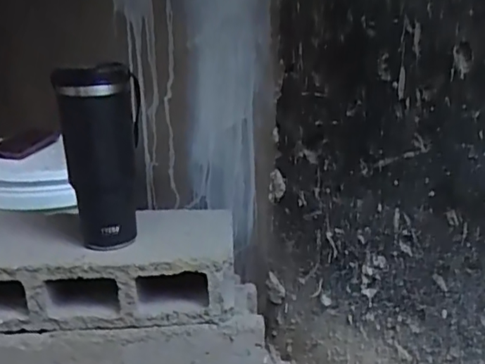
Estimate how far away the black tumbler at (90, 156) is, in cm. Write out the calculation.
Endpoints: (91, 67), (124, 246)
True size ~ 24.2 cm
Apparent size = sqrt((124 - 91)**2 + (246 - 67)**2) = 182 px
Focal length ~ 560 px
Distance from the camera = focal length * true size / apparent size = 560 * 24.2 / 182 = 74.5 cm
